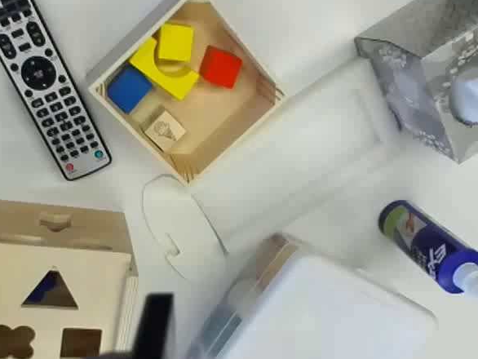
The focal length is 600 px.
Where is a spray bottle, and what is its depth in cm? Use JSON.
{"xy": [430, 245], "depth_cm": 62.5}
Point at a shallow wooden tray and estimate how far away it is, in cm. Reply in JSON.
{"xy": [250, 112], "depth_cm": 58.9}
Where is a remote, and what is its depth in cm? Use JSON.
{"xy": [33, 66], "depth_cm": 53.6}
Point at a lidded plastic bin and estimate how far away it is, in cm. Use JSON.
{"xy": [324, 334], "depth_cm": 63.7}
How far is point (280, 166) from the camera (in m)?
0.659
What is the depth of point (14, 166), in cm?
59.2
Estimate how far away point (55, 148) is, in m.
0.573
